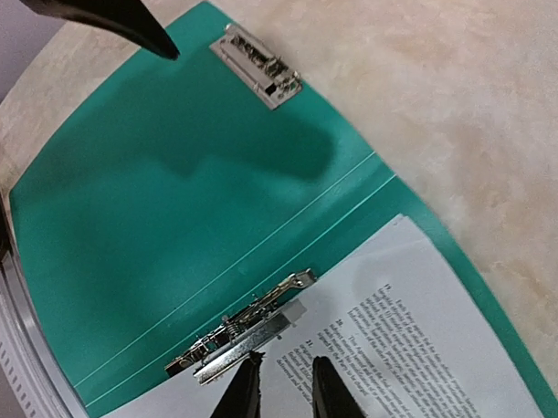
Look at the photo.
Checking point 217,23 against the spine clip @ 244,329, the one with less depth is the spine clip @ 244,329.
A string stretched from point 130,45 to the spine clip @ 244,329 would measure 284 mm.
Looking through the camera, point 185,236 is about 204 mm away.
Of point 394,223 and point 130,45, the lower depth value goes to point 394,223.
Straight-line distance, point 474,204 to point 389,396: 129 mm.
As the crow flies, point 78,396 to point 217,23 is 354 mm.
